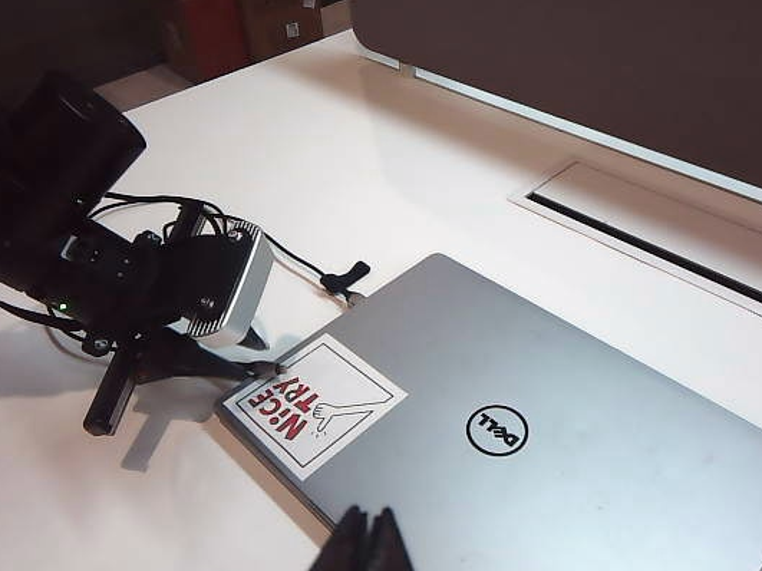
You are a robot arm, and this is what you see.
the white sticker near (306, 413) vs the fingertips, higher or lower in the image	higher
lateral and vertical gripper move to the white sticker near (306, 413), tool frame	left by 8.3 cm, down by 22.4 cm
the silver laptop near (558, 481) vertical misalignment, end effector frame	down by 22.8 cm
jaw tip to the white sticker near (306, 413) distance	35.6 cm
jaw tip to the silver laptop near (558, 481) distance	32.3 cm
